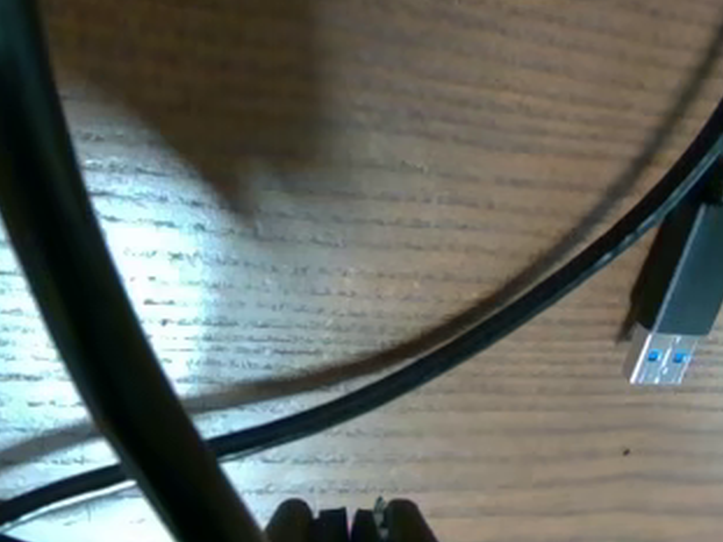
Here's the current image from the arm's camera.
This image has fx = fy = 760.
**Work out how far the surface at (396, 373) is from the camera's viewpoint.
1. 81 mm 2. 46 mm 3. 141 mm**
3.

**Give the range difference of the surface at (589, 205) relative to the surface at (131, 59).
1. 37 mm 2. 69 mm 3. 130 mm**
1.

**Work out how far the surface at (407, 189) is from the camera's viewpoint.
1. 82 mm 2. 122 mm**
2.

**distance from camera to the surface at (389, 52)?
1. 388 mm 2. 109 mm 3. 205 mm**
2.

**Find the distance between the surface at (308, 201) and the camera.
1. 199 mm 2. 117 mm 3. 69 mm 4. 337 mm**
2.

